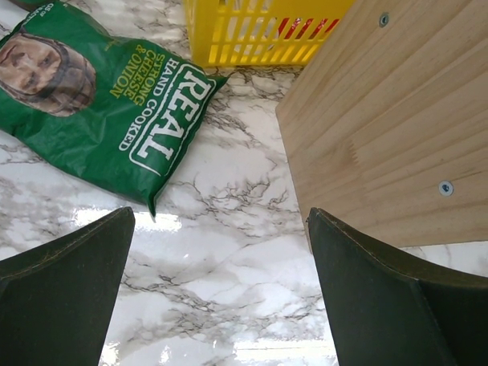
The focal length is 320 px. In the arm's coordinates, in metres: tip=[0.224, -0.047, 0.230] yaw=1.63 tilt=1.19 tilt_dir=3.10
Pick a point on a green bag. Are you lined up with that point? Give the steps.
Green bag: at (111, 108)
Going straight down, the gripper lands at: (182, 250)
Offset right in the picture ≈ -0.087 m
Offset up in the picture ≈ 0.149 m
Picture right, in the arm's axes = (cos(yaw), sin(yaw)) = (cos(1.63), sin(1.63)) = (-0.059, 0.998)
Picture up, in the arm's axes = (-sin(yaw), cos(yaw)) = (-0.998, -0.059)
Move = offset right × picture right + offset up × picture up = -0.087 × (-0.059, 0.998) + 0.149 × (-0.998, -0.059) = (-0.144, -0.096) m
New position = tip + move = (0.224, -0.047) + (-0.144, -0.096) = (0.080, -0.143) m
Length of the move = √((-0.144)² + (-0.096)²) = 0.173 m
Lined up (within 0.02 m)? 0.173 ≥ 0.02, so no
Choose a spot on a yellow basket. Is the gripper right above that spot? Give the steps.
Yellow basket: at (278, 24)
Going straight down, the gripper lands at: (182, 250)
Offset right in the picture ≈ 0.085 m
Offset up in the picture ≈ 0.234 m
Picture right, in the arm's axes = (cos(yaw), sin(yaw)) = (cos(1.63), sin(1.63)) = (-0.059, 0.998)
Picture up, in the arm's axes = (-sin(yaw), cos(yaw)) = (-0.998, -0.059)
Move = offset right × picture right + offset up × picture up = 0.085 × (-0.059, 0.998) + 0.234 × (-0.998, -0.059) = (-0.239, 0.071) m
New position = tip + move = (0.224, -0.047) + (-0.239, 0.071) = (-0.015, 0.024) m
Length of the move = √((-0.239)² + 0.071²) = 0.249 m
Lined up (within 0.02 m)? 0.249 ≥ 0.02, so no
